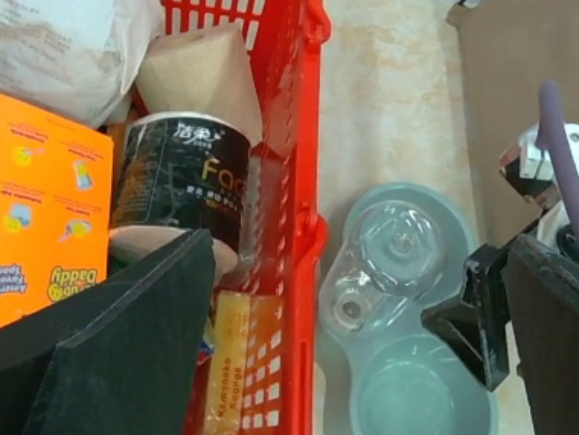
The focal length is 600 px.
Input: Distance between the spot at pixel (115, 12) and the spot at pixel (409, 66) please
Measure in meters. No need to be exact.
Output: approx. 0.40 meters
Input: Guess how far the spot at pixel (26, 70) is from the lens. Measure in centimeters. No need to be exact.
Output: approx. 46 centimeters
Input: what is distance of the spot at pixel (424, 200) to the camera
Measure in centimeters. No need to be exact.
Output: approx. 61 centimeters
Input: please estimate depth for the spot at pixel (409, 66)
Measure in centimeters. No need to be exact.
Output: approx. 74 centimeters
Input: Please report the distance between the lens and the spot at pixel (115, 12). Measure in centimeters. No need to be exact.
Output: approx. 46 centimeters
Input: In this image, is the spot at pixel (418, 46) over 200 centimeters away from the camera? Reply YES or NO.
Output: NO
